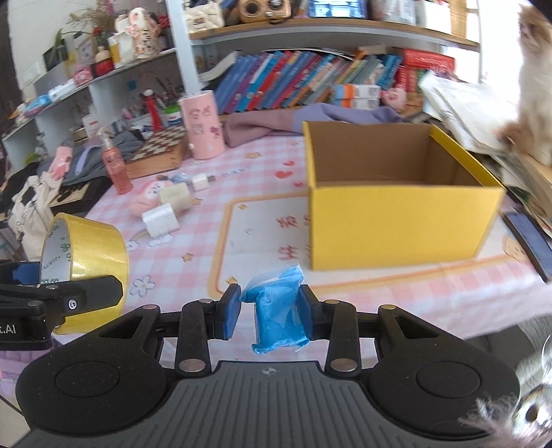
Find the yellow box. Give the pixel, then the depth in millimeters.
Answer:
(397, 221), 243 millimeters

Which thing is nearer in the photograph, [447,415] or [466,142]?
[447,415]

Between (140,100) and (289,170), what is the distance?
736 millimetres

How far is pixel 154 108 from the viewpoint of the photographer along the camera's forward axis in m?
0.69

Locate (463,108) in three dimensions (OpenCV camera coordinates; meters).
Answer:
(0.502, -0.311, 0.463)

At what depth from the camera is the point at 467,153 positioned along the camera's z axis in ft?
0.87

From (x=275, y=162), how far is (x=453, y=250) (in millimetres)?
392

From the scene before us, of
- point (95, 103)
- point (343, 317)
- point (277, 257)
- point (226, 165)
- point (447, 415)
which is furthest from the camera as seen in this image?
point (95, 103)

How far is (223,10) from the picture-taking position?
53.3 centimetres

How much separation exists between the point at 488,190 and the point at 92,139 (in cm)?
100.3

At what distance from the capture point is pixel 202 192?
0.48m

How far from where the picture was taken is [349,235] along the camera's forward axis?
0.860ft

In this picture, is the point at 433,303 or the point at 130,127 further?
the point at 130,127

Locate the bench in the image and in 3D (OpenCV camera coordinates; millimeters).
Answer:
(242, 241), at (-36, 17, 364)

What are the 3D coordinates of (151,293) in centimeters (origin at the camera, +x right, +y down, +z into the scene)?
(-15.3, 8.4, 30.8)

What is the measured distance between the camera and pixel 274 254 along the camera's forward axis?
337 mm

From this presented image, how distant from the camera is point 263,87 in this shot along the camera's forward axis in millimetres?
713

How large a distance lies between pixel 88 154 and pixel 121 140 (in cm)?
12.9

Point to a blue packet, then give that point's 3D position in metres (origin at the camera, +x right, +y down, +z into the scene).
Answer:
(278, 310), at (0.006, 0.042, 0.130)

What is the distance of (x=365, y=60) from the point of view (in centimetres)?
62.7
